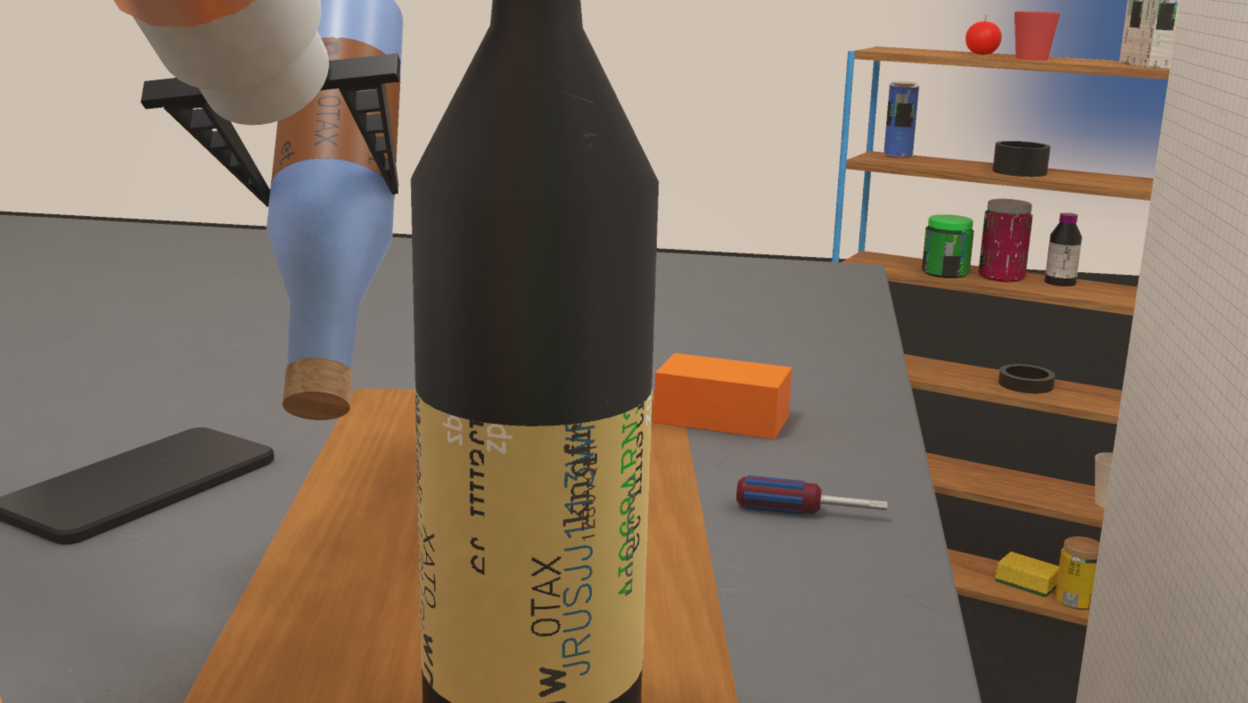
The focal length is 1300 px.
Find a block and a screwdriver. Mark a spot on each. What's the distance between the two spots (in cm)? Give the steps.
Block: at (722, 395), depth ≈ 87.2 cm
Screwdriver: at (792, 496), depth ≈ 74.7 cm
Difference across the image ≈ 6.2 cm
Depth difference = 87.2 − 74.7 = 12.5 cm
Distance = √(difference across the image² + depth difference²) = √(6.2² + 12.5²) = 14.0 cm
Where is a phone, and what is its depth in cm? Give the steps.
Location: (131, 484)
Edge pixels: (17, 527), (254, 442)
Span in the image = √((254 − 17)² + (527 − 442)²) = 252 px
Physical span ≈ 15.2 cm
Depth = focal length × physical span ÷ span in the image = 1300 × 15.2 ÷ 252 = 78.4 cm
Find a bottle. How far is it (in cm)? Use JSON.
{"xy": [331, 214], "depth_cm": 60.4}
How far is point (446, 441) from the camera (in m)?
0.455
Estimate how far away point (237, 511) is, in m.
0.739
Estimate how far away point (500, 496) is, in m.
0.451
